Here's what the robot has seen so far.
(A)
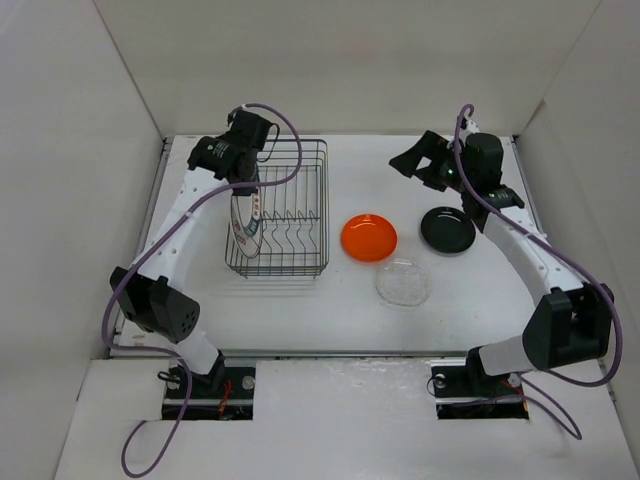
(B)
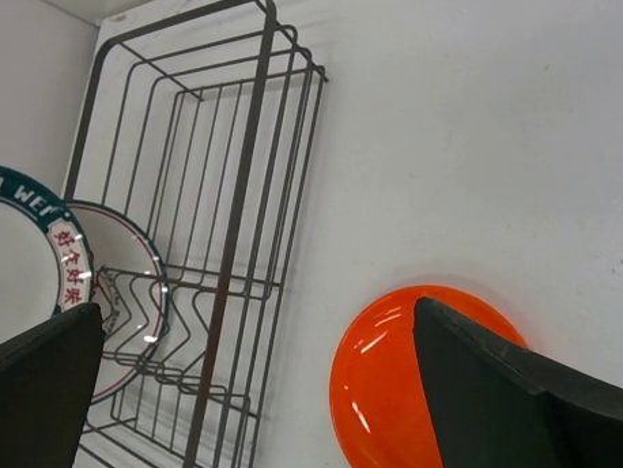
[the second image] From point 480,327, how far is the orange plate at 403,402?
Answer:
279 millimetres
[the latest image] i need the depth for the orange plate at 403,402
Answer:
378 millimetres
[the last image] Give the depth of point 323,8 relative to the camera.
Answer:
511 millimetres
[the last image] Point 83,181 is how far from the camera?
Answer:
730 millimetres
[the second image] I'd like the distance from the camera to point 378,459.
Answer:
377 millimetres
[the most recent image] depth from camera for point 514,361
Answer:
98 millimetres
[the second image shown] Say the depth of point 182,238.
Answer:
568 millimetres
